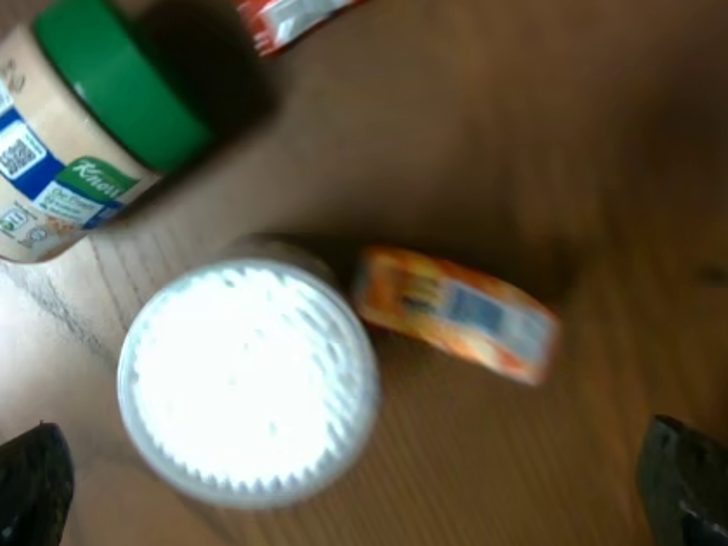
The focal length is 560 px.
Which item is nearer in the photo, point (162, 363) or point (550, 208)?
point (162, 363)

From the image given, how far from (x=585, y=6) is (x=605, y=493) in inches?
9.19

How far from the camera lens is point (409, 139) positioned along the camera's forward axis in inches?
9.65

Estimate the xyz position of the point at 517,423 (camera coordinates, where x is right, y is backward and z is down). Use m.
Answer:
(0.074, -0.277, 0.073)

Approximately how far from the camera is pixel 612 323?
0.272m

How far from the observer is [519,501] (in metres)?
0.286

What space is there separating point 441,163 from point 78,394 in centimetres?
19.3

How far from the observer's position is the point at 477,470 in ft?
0.918

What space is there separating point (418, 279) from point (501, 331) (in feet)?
0.122

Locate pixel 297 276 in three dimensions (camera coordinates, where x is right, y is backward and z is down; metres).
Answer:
(-0.019, -0.161, 0.001)

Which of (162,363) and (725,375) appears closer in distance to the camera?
(162,363)

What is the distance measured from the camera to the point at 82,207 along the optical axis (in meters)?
0.186

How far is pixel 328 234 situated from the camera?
0.818 feet

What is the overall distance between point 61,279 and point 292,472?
0.466ft

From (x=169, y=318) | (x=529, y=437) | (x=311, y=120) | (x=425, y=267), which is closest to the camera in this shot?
(x=169, y=318)

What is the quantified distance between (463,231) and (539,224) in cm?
3.6

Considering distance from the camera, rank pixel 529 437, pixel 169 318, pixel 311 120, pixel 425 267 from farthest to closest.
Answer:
pixel 529 437
pixel 311 120
pixel 425 267
pixel 169 318

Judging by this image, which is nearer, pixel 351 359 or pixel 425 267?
pixel 351 359

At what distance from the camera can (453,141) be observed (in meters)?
0.247

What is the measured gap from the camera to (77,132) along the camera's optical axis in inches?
6.68

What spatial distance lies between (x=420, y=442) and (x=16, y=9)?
0.257 meters

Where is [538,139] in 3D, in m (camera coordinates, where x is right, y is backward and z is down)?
(0.077, -0.251, -0.059)

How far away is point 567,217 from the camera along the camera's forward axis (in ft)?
0.852
